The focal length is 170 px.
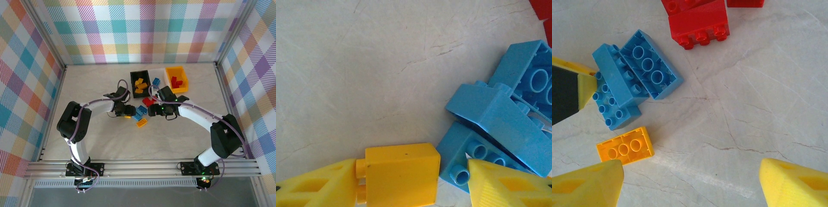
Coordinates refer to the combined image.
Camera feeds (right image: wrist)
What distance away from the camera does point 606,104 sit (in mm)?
183

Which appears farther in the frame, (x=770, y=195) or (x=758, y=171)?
(x=758, y=171)

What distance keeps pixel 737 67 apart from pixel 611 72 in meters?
0.12

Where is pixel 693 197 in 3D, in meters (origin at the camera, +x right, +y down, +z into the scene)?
(0.006, 0.099, 0.181)

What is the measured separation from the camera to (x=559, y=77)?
0.13 metres

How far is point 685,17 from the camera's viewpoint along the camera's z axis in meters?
0.14

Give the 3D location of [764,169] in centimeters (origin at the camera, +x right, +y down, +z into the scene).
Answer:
(4.0, 3.4, 8.8)

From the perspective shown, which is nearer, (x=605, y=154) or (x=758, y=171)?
(x=758, y=171)

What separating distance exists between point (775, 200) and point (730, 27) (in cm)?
14.3

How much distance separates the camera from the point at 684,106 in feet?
0.58

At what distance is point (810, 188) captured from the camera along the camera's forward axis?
0.199 ft

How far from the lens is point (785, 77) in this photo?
14.9cm

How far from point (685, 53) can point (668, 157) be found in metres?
0.11

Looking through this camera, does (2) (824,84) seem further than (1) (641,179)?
No

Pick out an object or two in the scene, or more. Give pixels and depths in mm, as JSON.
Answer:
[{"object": "upturned orange lego", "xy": [625, 145], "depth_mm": 180}]

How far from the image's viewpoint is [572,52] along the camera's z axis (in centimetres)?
21.8

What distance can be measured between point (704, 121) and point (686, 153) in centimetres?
4.1

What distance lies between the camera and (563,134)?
23.1cm
